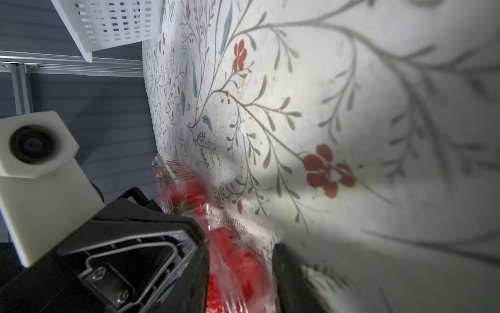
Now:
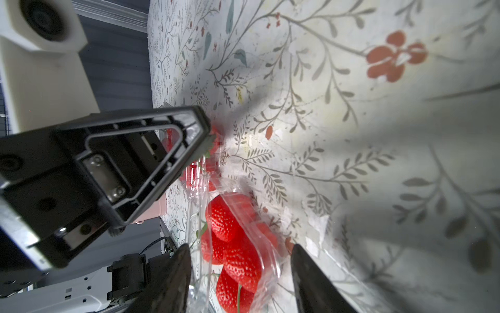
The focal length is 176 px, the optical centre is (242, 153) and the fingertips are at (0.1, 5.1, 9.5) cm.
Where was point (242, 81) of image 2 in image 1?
[212, 147]
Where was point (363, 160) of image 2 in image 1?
[320, 273]
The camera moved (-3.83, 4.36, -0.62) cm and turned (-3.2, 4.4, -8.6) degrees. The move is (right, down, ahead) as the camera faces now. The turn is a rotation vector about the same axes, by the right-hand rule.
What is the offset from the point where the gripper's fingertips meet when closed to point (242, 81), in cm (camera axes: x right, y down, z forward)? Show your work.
Match in image 1: (212, 147)
Lens distortion: small, but non-square pixels can throw off triangulation
Estimated depth ≈ 16.5 cm
Right of the camera ≈ 0.0 cm
Down from the camera ≈ -6.3 cm
Offset = (right, down, depth) − fingertips = (0.0, -6.3, 16.5) − (0.1, 5.1, 9.5) = (-0.1, -11.4, 7.0) cm
Would the fingertips close on that exact spot? no
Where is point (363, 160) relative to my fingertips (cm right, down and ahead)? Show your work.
Match in image 1: (320, 273)
Lens distortion: small
With the camera's turn undone = (320, 273) rotated by (3.2, -4.4, 8.6) degrees = (285, 265)
Shift in y = 265 − 160 = 105 px
Pixels from centre = 265 − 153 = 112 px
Depth = (focal length × move down − pixels from centre × move ahead) / shift = (176 × 4.36 − 112 × (-0.62)) / 105 = (767.36 − (-69.44)) / 105 = 836.8 / 105 = 8.0 cm
Right of the camera = (x − centre x) × depth / focal length = (363 − 242) × 8.0 / 176 = 5.5 cm
Down from the camera = (y − centre y) × depth / focal length = (160 − 153) × 8.0 / 176 = 0.3 cm
Offset = (right, down, depth) − fingertips = (5.5, 0.3, 8.0) − (0.1, 5.1, 9.5) = (5.4, -4.8, -1.5) cm
Would the fingertips close on that exact spot? no
